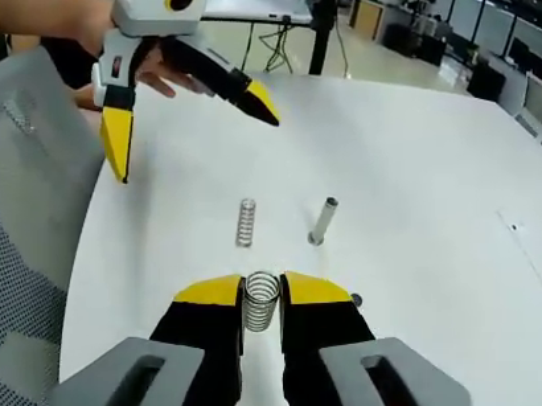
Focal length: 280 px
How far is the point at (353, 224) from where the picture was taken?
Answer: 30.3 cm.
Is the loose spring at (246, 222) nearer to the camera than the held spring at (262, 300), or the other way round?
Answer: The held spring.
When you look at this photo, can you tell me which of the two, the point at (329, 172) or the point at (455, 46), is positioned farther away from the camera that took it?
Answer: The point at (455, 46).
